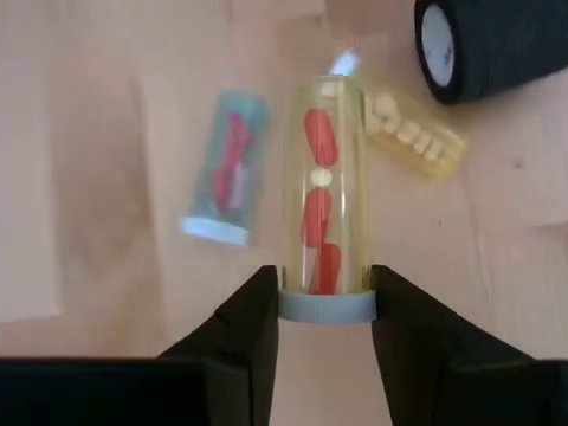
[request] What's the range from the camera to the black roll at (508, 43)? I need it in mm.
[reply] 145
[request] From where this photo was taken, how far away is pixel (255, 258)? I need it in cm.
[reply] 17.7
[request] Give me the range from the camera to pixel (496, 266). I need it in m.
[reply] 0.170
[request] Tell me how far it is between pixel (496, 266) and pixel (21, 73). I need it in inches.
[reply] 9.9
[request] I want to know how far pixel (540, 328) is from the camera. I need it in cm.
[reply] 16.5
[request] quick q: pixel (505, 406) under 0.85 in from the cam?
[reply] No.
